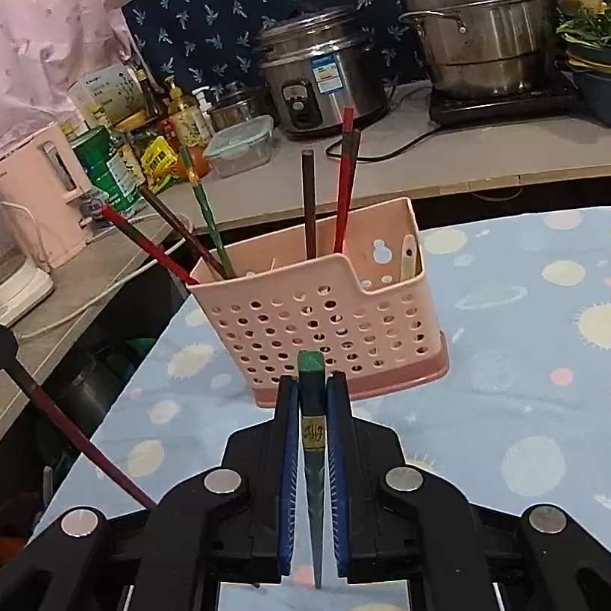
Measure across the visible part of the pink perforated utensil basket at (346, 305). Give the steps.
Physical span ≈ 18.0 cm
Edge pixels: (221, 339), (428, 286)
Span in the image = sqrt((428 - 221)^2 + (339 - 286)^2) = 214 px
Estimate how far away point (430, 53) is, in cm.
74.7
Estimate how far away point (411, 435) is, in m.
0.345
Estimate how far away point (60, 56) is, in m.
0.991
